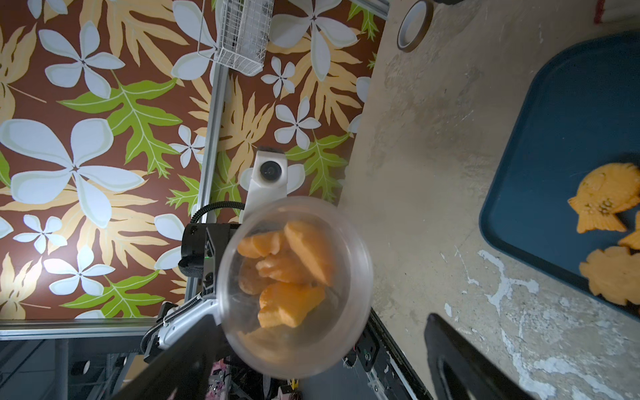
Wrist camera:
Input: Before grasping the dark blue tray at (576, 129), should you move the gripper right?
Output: yes
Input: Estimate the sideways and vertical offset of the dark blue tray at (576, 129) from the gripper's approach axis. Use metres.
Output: right: 0.267 metres / up: 0.044 metres
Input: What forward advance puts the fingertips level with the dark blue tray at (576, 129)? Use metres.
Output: 0.179 metres
